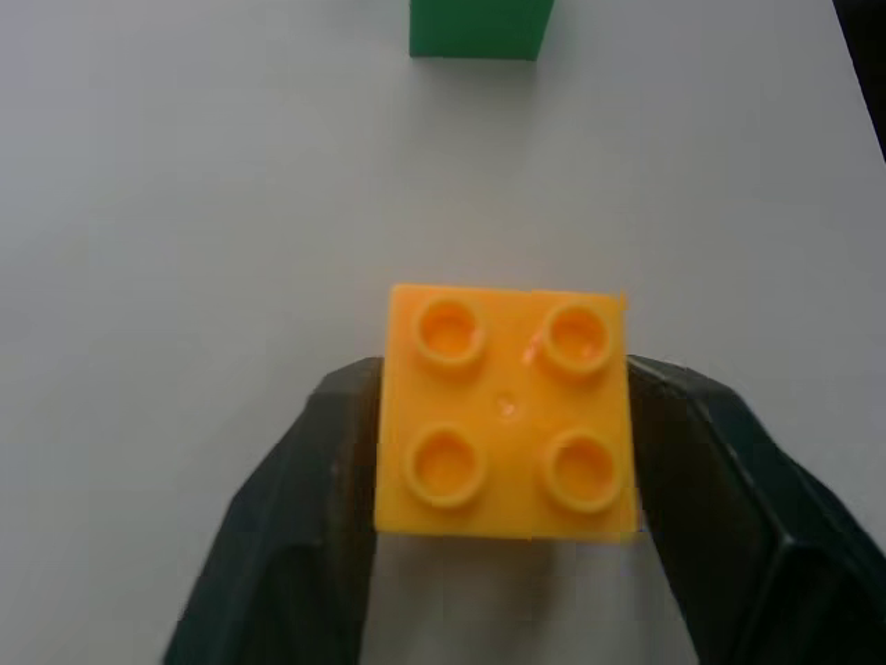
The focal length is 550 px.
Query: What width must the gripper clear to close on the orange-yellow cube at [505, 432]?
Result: It's about 1.4 inches across.
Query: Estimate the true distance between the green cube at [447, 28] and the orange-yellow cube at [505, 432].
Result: Approximately 3.9 inches.
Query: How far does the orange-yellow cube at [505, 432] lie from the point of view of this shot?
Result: 3.0 inches.
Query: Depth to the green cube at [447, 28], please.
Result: I'd estimate 4.9 inches.
